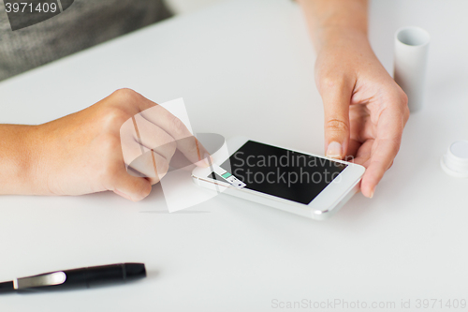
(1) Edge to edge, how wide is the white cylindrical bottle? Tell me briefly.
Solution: I'd estimate 2.9 cm.
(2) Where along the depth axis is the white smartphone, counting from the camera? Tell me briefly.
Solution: Somewhere near 50.7 cm.
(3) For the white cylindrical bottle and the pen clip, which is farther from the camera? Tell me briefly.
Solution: The white cylindrical bottle, it's more distant.
